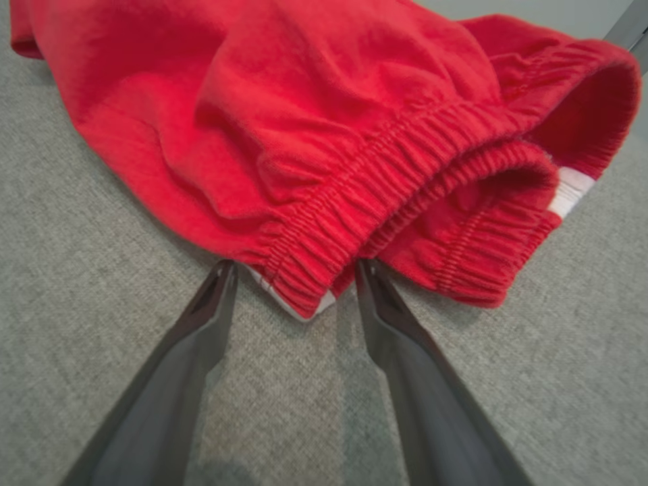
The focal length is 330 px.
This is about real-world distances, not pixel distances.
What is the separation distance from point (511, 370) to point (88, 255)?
5.82 inches

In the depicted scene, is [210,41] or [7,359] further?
[210,41]

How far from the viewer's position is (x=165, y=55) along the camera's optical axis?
0.121 m

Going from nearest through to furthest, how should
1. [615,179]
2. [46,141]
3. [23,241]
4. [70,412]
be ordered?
1. [70,412]
2. [23,241]
3. [46,141]
4. [615,179]

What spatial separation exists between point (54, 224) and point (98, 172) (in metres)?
0.028

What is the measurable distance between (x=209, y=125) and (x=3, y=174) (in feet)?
0.301

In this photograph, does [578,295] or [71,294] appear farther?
[578,295]

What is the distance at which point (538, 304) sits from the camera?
129 mm

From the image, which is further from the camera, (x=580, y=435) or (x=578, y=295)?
(x=578, y=295)

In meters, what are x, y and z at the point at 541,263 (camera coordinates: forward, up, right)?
(0.140, -0.008, 0.085)

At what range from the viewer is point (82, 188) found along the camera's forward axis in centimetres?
12.2

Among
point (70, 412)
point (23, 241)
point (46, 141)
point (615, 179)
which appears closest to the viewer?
point (70, 412)

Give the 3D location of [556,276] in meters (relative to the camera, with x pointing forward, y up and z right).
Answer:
(0.138, -0.013, 0.089)

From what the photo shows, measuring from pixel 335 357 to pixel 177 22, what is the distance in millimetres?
132

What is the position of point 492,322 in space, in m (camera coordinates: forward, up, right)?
(0.122, -0.027, 0.058)

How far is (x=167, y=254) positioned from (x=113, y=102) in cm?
6.9

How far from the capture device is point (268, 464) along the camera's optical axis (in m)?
0.088

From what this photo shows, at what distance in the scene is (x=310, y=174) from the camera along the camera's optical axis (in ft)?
0.316

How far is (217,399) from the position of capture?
9.4cm

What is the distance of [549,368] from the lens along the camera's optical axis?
0.117 m

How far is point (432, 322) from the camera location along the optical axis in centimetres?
11.8

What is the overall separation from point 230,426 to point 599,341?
0.129 m

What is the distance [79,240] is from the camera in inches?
4.34
